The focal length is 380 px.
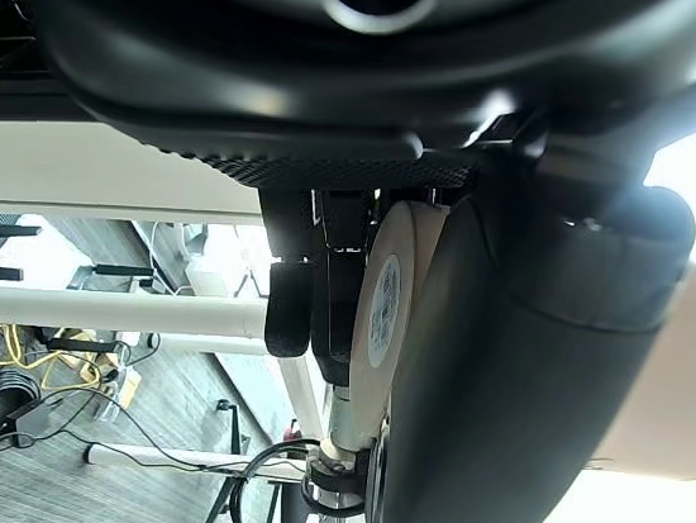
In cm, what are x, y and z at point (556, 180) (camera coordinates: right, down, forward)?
(2.8, -1.1, 4.9)

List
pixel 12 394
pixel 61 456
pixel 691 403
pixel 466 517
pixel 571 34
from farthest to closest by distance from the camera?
pixel 61 456
pixel 12 394
pixel 691 403
pixel 466 517
pixel 571 34

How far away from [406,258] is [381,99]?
0.051 meters

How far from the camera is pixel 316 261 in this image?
5.89 inches

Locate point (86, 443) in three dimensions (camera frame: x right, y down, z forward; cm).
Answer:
(-75.6, 53.1, 118.0)

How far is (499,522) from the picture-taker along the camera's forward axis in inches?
2.46

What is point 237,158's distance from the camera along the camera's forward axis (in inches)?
2.76

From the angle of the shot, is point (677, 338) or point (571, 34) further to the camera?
point (677, 338)

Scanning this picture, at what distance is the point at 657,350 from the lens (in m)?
0.118

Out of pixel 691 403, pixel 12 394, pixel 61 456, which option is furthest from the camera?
pixel 61 456

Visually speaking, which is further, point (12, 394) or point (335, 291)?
point (12, 394)

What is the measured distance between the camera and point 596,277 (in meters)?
0.046

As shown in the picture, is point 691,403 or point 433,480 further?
point 691,403

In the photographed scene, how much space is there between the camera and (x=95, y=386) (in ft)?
3.833

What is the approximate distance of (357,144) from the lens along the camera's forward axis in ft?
0.200

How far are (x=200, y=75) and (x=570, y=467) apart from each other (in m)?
0.079

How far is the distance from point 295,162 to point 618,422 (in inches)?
5.09

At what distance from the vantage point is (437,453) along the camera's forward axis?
6.5 cm

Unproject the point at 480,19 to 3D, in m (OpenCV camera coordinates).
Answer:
(0.016, -0.029, 0.046)

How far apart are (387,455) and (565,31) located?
79 mm

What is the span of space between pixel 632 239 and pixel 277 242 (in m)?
0.121

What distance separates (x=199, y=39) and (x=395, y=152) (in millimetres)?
30

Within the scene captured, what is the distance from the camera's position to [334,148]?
6.2 centimetres
